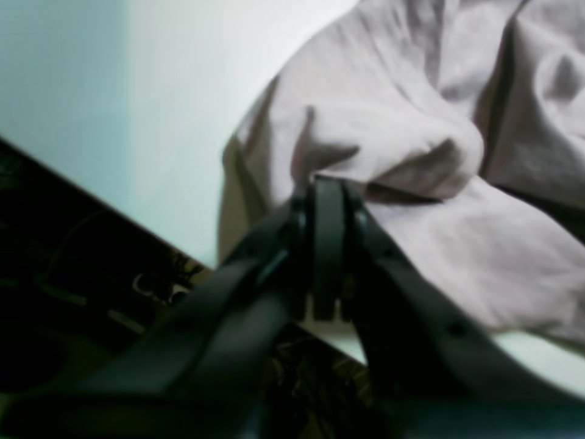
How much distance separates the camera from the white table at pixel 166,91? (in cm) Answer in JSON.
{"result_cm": 16}
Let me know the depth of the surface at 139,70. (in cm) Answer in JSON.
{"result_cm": 15}
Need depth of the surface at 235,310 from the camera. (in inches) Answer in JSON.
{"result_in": 3}
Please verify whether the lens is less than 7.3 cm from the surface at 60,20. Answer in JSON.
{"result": false}
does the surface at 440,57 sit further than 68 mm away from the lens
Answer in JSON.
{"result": true}
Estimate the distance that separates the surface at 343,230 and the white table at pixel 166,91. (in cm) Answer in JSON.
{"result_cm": 11}
